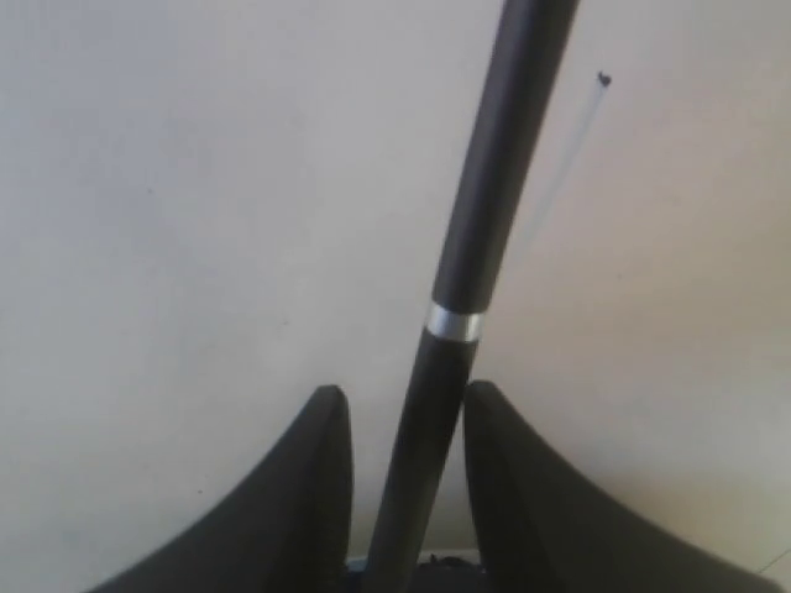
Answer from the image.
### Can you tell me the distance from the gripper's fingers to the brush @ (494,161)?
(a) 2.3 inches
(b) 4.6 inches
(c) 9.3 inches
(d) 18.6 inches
a

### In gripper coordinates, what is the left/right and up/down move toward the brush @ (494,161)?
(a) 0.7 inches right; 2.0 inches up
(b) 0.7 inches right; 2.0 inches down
a

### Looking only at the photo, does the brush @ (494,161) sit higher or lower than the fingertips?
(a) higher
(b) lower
a

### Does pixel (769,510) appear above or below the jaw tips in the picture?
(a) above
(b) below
b

